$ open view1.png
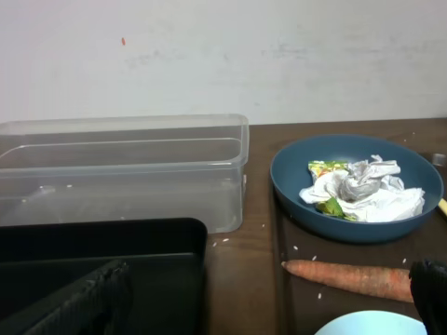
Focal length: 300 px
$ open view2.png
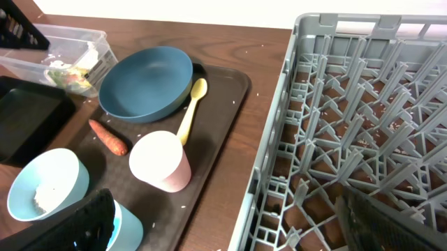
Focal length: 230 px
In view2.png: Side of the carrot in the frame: left.
